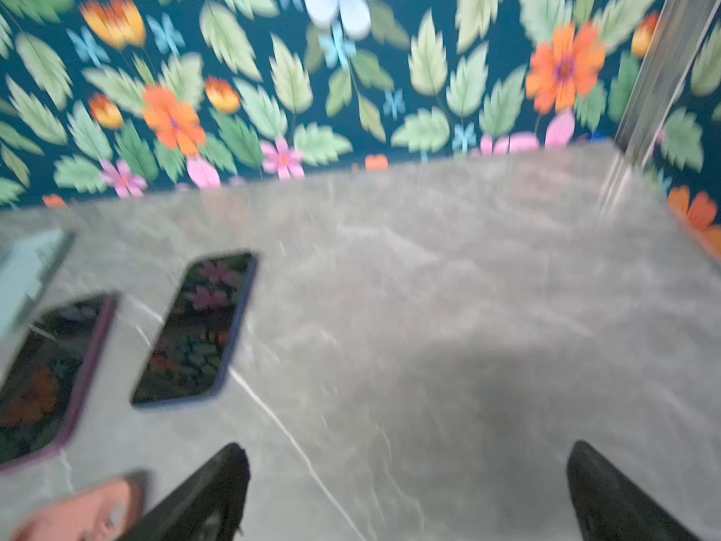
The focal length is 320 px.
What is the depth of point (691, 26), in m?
0.323
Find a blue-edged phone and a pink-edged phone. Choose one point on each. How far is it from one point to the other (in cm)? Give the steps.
Blue-edged phone: pixel (186, 367), depth ≈ 25.9 cm
Pink-edged phone: pixel (33, 413), depth ≈ 25.2 cm
Difference in the image plane ≈ 11.9 cm
Depth difference = 25.9 − 25.2 = 0.7 cm
Distance = √(difference in the image plane² + depth difference²) = √(11.9² + 0.7²) = 11.9 cm
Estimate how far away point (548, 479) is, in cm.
19.0
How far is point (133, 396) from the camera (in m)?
0.249
